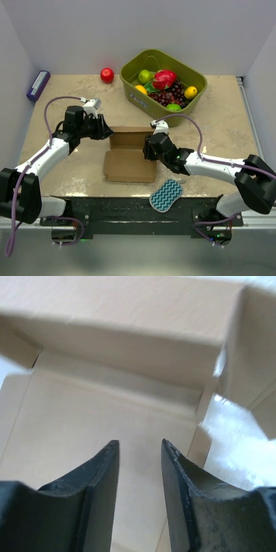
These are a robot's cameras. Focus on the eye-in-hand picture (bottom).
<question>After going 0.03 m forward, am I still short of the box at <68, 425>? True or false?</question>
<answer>true</answer>
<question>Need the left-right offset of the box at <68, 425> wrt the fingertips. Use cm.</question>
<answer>Close to 7.7 cm to the left.</answer>
